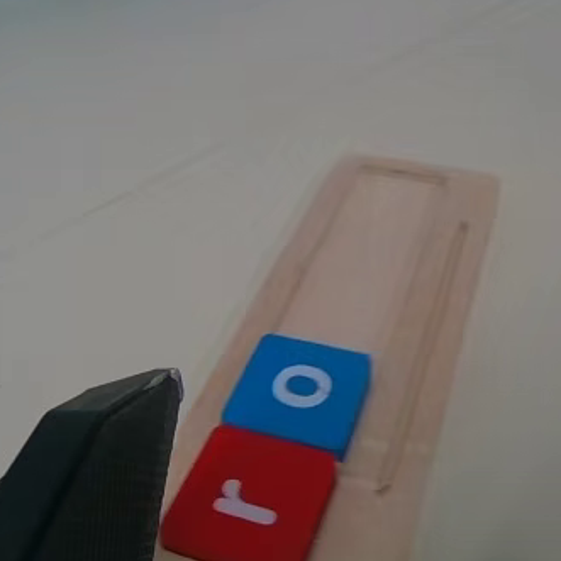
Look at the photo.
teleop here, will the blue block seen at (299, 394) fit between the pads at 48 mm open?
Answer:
yes
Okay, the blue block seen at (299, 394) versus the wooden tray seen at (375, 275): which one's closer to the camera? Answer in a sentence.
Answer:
Of the blue block seen at (299, 394) and the wooden tray seen at (375, 275), the one in front from the camera's view is the blue block.
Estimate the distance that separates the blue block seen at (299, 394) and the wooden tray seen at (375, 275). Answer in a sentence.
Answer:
The wooden tray seen at (375, 275) lies at a distance from the blue block seen at (299, 394) of about 2.4 in.
